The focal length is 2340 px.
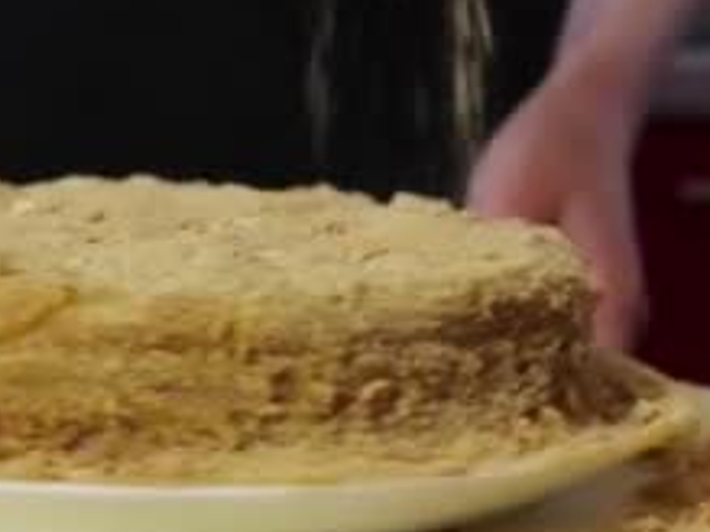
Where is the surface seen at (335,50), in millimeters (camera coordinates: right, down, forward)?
(-11, -120, 1312)

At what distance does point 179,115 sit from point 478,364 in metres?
0.69

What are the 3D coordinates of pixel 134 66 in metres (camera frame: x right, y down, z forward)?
(-0.13, -0.12, 1.36)

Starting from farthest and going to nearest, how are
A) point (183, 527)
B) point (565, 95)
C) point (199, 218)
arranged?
point (565, 95) → point (199, 218) → point (183, 527)

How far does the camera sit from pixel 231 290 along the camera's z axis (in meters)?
0.65

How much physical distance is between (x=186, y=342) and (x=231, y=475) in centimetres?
4

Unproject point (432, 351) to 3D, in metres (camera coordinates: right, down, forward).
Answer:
(0.02, 0.02, 0.68)

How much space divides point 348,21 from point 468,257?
1.98 feet

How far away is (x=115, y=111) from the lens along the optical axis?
137 centimetres

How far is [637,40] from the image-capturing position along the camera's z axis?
1198 millimetres

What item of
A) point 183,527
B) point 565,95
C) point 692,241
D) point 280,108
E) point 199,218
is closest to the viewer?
point 183,527

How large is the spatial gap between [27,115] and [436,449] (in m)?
0.75

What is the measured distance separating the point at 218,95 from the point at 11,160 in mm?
134

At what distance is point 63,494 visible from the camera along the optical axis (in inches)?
23.7

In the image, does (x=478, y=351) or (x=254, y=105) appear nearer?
(x=478, y=351)

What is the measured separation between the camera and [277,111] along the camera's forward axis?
1.34 meters

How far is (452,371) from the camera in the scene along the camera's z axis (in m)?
0.68

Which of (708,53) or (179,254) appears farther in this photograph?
(708,53)

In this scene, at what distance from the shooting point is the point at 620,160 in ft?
3.64

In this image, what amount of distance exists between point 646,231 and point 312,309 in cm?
116

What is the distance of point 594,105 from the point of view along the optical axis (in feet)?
3.66

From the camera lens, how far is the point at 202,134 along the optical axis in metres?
1.36

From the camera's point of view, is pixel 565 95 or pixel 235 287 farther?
pixel 565 95
